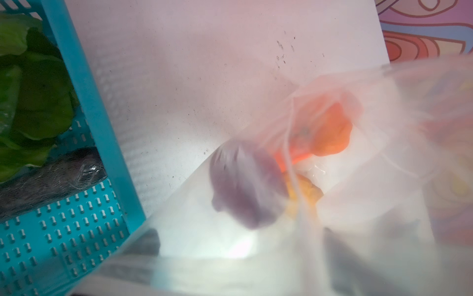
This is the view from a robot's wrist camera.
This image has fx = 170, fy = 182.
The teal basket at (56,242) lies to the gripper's left.
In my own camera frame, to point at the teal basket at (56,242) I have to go down.
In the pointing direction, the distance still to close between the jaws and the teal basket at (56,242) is 6.4 centimeters.
